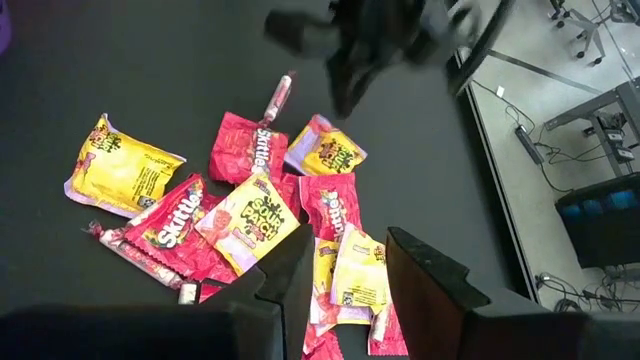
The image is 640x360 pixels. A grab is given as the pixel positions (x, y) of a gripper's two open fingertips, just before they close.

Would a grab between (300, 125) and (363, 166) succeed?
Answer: Yes

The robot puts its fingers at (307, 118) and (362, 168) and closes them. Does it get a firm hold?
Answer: Yes

